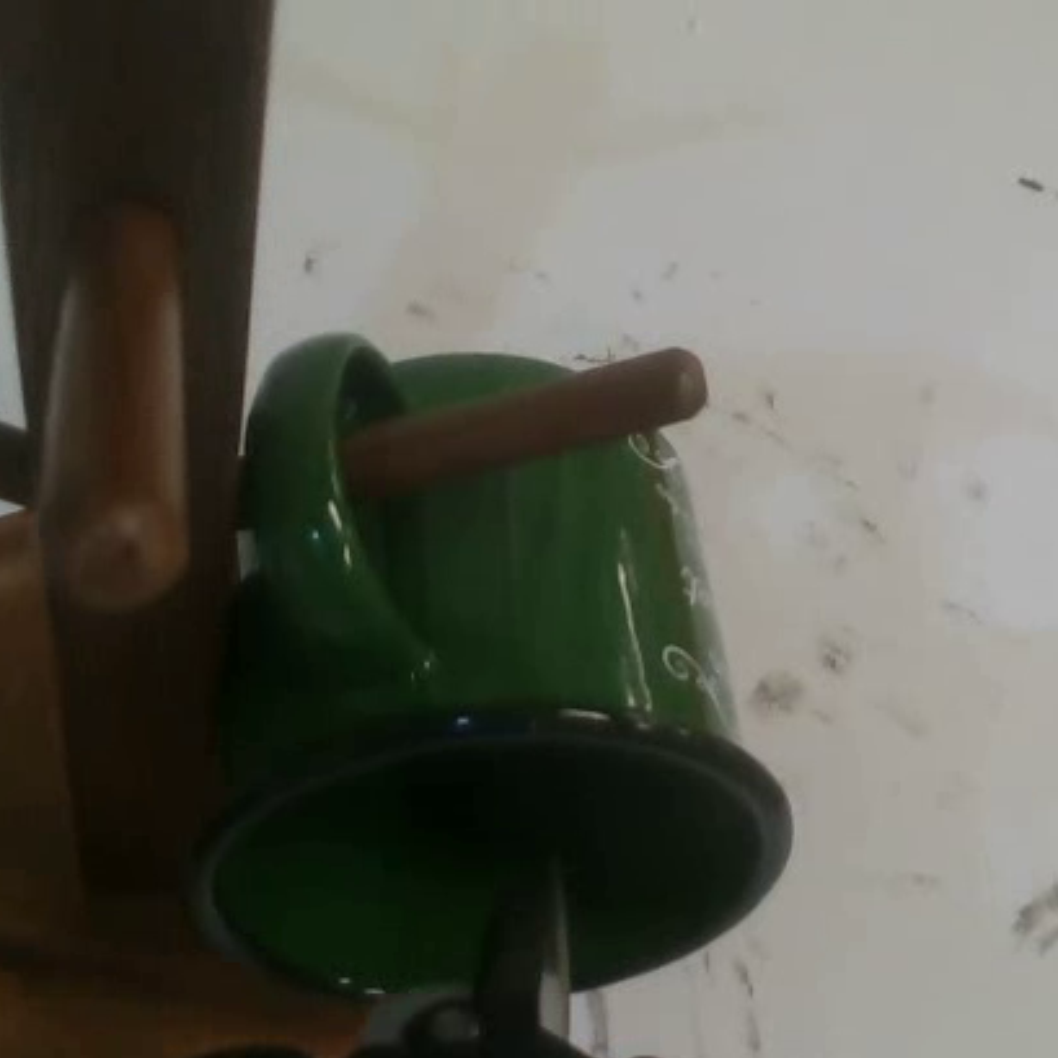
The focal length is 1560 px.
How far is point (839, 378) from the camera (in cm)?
43.2
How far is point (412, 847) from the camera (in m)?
0.28
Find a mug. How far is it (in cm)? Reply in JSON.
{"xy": [477, 679], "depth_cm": 20.5}
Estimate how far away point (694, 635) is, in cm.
23.6
